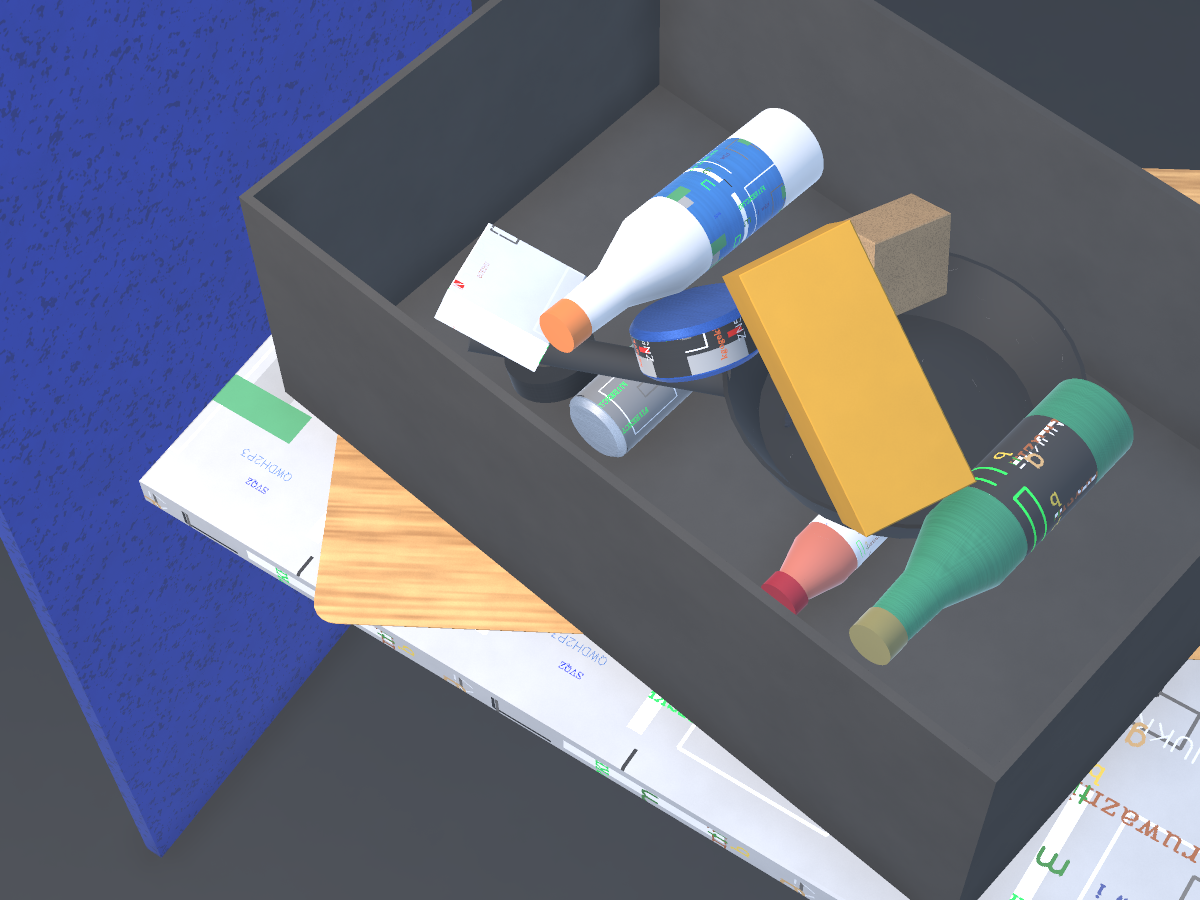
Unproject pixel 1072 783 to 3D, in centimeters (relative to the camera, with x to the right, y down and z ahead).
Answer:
(29.7, 21.0, 142.3)

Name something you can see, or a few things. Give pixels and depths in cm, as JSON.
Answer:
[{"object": "can", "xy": [691, 335], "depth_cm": 140.7}, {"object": "box", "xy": [907, 249], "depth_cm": 148.9}]

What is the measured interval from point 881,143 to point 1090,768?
46.6cm

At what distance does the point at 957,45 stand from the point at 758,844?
178.5cm

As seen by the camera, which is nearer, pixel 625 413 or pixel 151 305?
pixel 625 413

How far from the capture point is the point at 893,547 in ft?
5.050

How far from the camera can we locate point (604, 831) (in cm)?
239.5

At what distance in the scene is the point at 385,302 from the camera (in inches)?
54.67

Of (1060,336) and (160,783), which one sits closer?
(1060,336)

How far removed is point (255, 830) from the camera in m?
2.402

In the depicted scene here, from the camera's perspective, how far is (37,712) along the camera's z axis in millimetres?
2482

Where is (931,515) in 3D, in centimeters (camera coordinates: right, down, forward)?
(19.9, 3.9, 135.8)

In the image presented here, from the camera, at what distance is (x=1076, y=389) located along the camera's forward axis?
140.5 cm

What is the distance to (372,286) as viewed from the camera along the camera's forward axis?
1.615 meters

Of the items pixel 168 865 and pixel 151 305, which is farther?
pixel 168 865

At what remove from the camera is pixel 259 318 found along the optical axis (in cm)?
201.1

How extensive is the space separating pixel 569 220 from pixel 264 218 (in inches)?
12.95

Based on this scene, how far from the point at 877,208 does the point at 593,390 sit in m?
0.229
